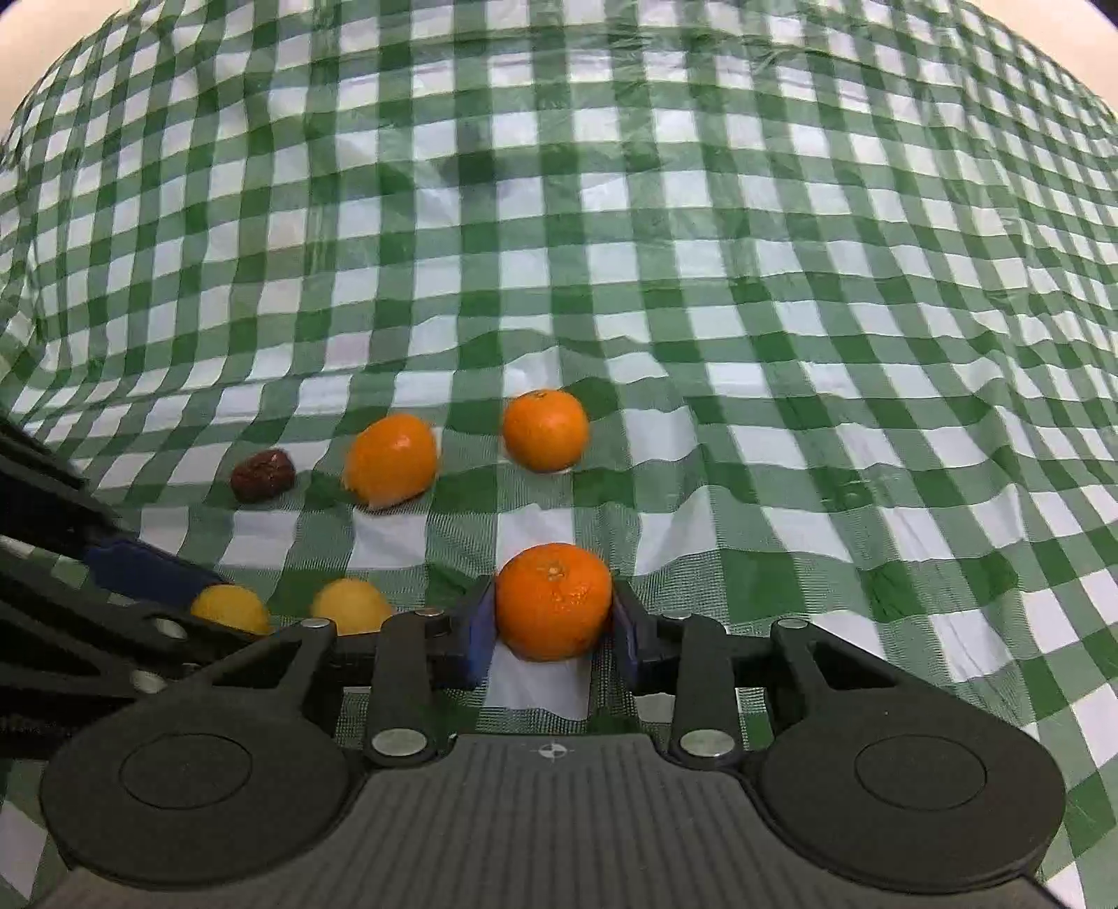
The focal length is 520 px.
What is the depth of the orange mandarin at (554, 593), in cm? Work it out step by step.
True size ~ 3.2 cm
Edge pixels: (554, 543), (554, 661)
Size in the image = 661 - 543 = 118 px
Depth = focal length * true size / size in the image = 520 * 3.2 / 118 = 14.1 cm
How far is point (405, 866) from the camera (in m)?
0.037
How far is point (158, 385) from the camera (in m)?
0.307
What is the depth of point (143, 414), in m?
0.272
